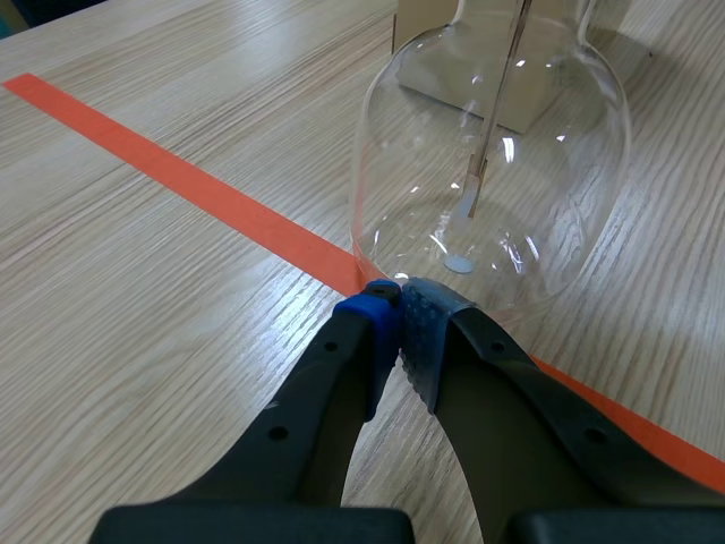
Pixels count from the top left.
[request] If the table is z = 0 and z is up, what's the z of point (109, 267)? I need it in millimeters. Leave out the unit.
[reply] 0
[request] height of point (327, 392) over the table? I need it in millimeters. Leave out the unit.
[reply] 81
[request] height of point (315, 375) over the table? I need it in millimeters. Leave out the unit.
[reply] 79
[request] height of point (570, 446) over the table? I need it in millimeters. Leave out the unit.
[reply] 89
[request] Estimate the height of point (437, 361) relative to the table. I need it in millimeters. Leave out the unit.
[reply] 58
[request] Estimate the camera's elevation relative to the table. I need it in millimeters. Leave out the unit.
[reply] 154
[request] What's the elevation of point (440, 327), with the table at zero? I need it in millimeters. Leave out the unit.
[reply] 66
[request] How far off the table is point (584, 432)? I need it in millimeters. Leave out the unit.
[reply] 87
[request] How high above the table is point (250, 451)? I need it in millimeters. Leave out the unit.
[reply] 88
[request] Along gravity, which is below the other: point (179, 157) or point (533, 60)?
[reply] point (179, 157)
